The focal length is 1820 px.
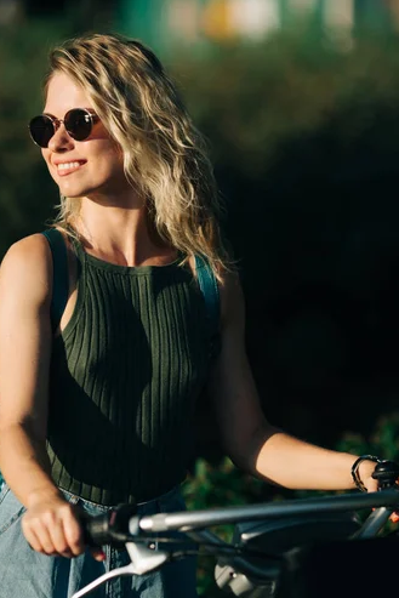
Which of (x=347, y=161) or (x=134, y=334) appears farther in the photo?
(x=347, y=161)

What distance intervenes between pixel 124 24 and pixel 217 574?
1532cm

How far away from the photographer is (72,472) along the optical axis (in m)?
3.65

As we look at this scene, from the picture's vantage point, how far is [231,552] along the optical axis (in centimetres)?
306

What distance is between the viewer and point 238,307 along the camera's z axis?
4058 mm

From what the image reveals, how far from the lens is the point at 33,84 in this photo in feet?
33.7

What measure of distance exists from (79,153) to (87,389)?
0.52 meters

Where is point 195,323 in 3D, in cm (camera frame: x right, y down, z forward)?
(-1, 5, 386)

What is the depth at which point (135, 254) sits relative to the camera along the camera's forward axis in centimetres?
389

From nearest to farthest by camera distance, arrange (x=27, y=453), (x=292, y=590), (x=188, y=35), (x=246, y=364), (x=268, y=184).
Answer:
(x=292, y=590) → (x=27, y=453) → (x=246, y=364) → (x=268, y=184) → (x=188, y=35)

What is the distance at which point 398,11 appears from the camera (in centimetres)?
1792

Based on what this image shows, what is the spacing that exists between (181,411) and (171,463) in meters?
0.11

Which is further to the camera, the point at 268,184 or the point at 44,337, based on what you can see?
the point at 268,184

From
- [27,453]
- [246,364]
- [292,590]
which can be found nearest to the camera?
[292,590]

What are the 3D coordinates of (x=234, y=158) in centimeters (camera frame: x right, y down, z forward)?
(22, -89, 1151)

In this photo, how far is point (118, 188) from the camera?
3885 millimetres

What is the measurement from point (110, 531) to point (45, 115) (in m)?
1.17

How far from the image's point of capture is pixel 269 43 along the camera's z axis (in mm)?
13156

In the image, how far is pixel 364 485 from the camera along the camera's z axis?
12.0 feet

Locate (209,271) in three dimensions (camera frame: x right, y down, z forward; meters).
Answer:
(0.02, -0.06, 3.97)

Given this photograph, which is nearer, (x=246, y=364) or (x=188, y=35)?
(x=246, y=364)

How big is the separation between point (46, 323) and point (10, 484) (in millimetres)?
380

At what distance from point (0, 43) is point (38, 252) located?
8244mm
